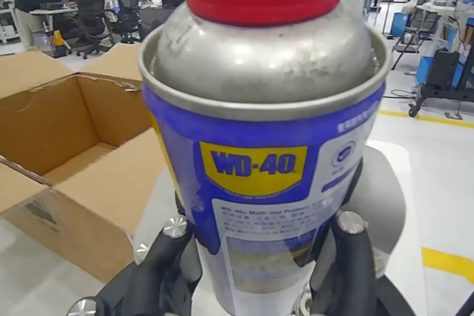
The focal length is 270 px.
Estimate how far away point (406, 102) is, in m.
2.414
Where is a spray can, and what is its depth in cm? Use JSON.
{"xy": [263, 99], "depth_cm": 5.3}
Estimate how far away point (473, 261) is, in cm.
106.8
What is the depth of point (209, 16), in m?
0.055
